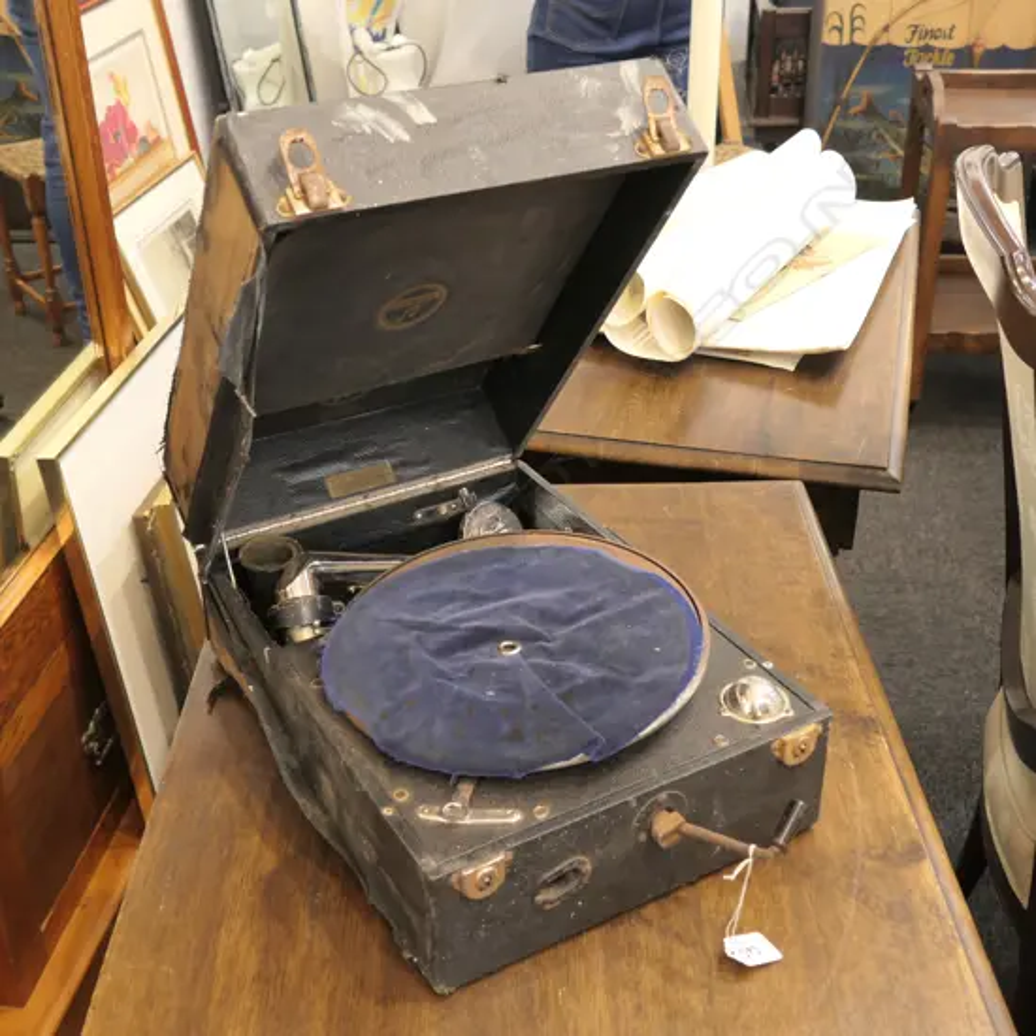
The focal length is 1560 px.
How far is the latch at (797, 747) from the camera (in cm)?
97.6
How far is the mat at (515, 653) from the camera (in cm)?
102.3
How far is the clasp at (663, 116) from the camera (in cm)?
93.4
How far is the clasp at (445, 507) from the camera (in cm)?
125.3
